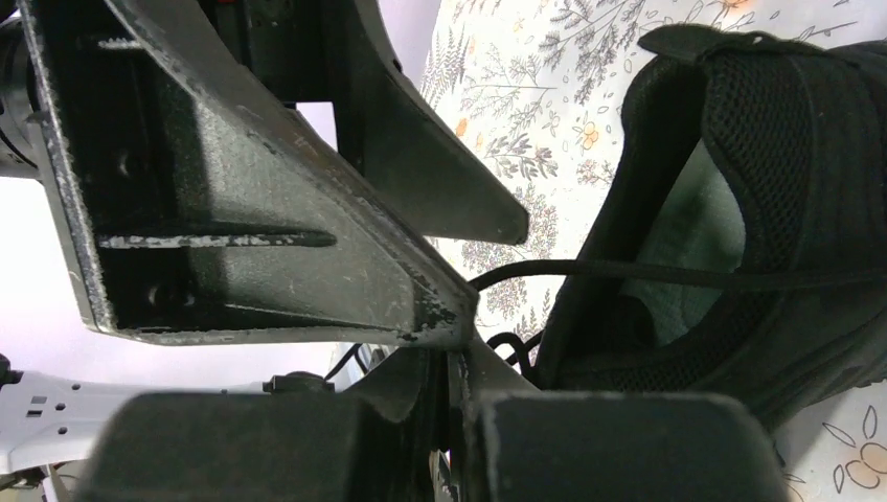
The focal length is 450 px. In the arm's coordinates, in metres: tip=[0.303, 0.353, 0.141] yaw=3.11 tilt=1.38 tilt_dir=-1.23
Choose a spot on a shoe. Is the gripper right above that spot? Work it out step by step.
Shoe: at (749, 188)
Spot straight below the gripper: (445, 311)
Gap right in the image ≈ 0.081 m
Gap up in the image ≈ 0.018 m
Image right, in the arm's axes = (cos(yaw), sin(yaw)) = (cos(3.11), sin(3.11)) = (-1.000, 0.032)
Image up, in the arm's axes = (-sin(yaw), cos(yaw)) = (-0.032, -1.000)
Move = gap right × image right + gap up × image up = 0.081 × (-1.000, 0.032) + 0.018 × (-0.032, -1.000) = (-0.082, -0.015) m
Target = tip + move = (0.303, 0.353) + (-0.082, -0.015) = (0.221, 0.338) m
Length of the move = √((-0.082)² + (-0.015)²) = 0.083 m
Lined up (within 0.02 m)? 0.083 ≥ 0.02, so no
